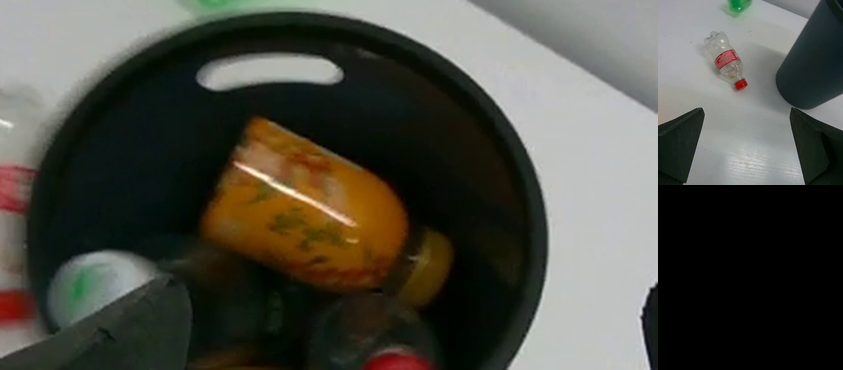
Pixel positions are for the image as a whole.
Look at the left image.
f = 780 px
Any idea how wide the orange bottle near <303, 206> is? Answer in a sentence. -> My estimate is 6.0 centimeters.
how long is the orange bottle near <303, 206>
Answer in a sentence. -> It measures roughly 11.5 centimeters.
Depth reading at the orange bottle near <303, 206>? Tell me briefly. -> Roughly 35.8 centimeters from the viewpoint.
